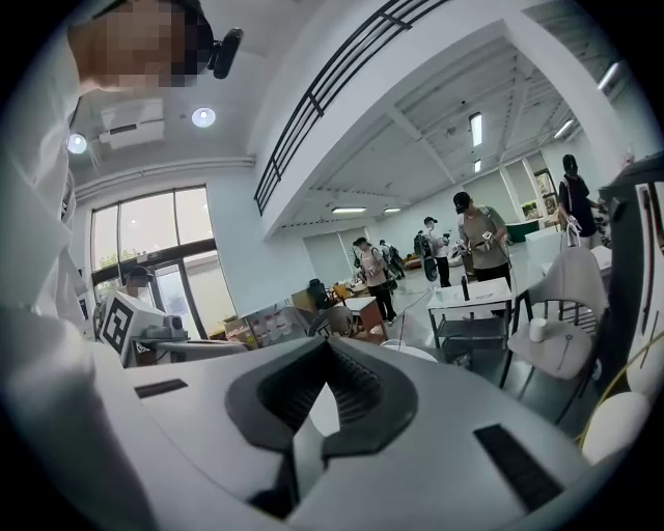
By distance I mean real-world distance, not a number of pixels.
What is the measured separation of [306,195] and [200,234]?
3026 mm

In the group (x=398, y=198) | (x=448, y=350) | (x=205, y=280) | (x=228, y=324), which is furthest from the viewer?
(x=398, y=198)

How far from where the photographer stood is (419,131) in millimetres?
1776

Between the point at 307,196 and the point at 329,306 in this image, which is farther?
the point at 329,306

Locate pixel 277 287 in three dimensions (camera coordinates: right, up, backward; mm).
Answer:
(-1412, -740, -4014)

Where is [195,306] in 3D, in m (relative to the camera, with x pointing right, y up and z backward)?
(-3.245, -1.119, -2.997)

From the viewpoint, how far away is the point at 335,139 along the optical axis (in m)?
1.459

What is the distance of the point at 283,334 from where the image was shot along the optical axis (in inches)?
127.74

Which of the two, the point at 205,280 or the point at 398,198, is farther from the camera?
the point at 398,198

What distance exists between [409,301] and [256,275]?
3.740 metres

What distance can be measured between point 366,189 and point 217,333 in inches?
190.88

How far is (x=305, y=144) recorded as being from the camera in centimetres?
184.0

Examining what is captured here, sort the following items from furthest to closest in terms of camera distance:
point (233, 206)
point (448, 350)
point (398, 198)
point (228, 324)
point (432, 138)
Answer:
point (398, 198), point (233, 206), point (228, 324), point (432, 138), point (448, 350)

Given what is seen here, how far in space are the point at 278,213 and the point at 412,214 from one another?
469.0cm

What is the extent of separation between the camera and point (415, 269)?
5584mm

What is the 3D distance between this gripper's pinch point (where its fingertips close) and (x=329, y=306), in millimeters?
4573

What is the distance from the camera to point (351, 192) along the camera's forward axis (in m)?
3.486

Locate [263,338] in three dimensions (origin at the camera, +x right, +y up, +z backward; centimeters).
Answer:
(-145.5, -169.6, -301.5)

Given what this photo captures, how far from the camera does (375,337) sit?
212.1cm

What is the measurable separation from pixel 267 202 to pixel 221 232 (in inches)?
54.96

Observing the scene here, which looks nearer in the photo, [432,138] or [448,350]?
[448,350]

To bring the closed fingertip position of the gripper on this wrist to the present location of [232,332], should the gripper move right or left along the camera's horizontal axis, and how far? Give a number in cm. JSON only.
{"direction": "left", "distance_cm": 194.7}

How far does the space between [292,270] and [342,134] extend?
11.829 feet

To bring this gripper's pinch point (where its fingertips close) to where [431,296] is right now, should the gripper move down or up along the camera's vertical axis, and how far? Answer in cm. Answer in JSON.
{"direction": "down", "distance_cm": 73.6}

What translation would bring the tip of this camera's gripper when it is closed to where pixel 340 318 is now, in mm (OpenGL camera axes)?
(114, -565, -1473)

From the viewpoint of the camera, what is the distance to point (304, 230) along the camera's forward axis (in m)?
4.849

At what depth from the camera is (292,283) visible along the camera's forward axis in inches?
168.05
